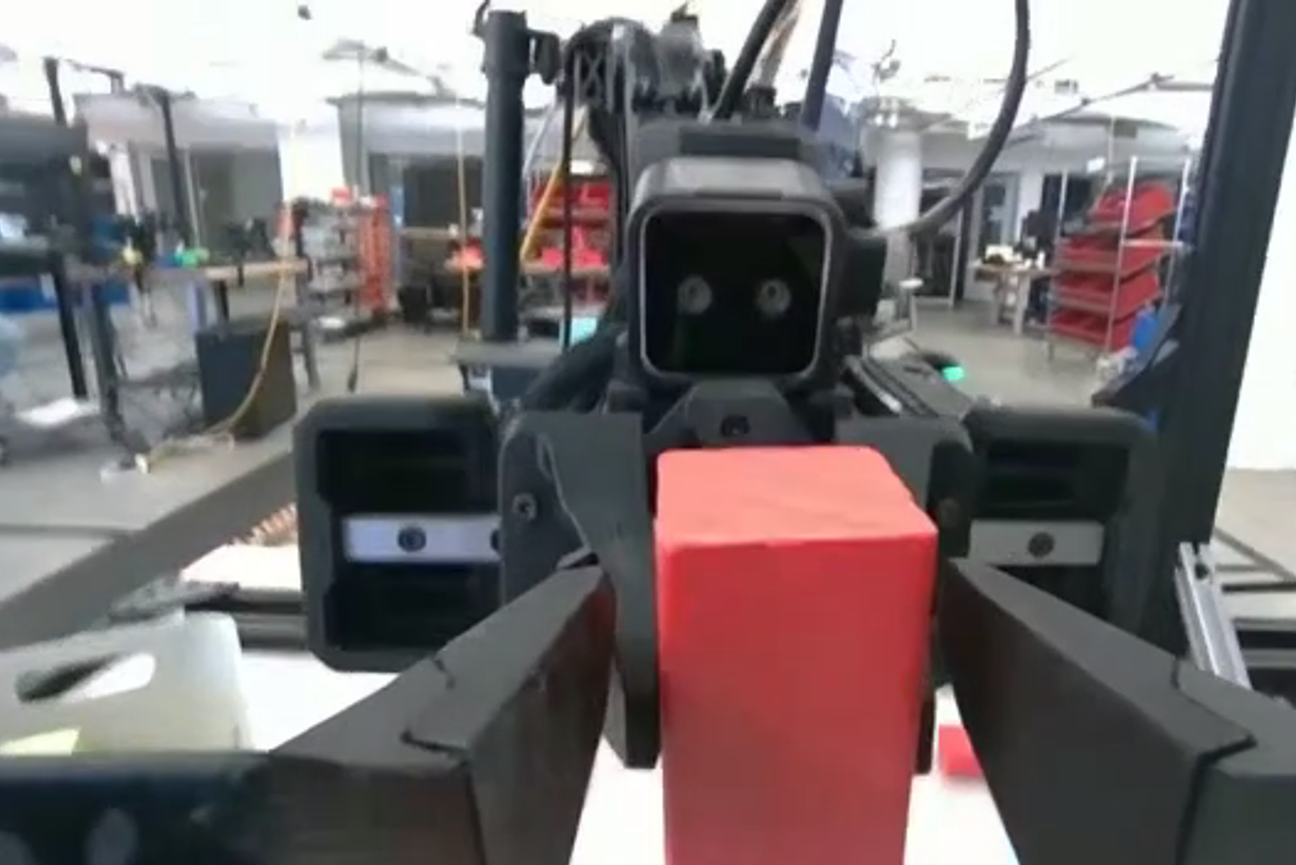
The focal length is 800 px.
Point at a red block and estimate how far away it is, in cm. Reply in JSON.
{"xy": [797, 538], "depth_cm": 8.2}
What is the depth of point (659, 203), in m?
0.170
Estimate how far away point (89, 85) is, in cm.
406.0
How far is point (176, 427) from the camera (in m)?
3.971
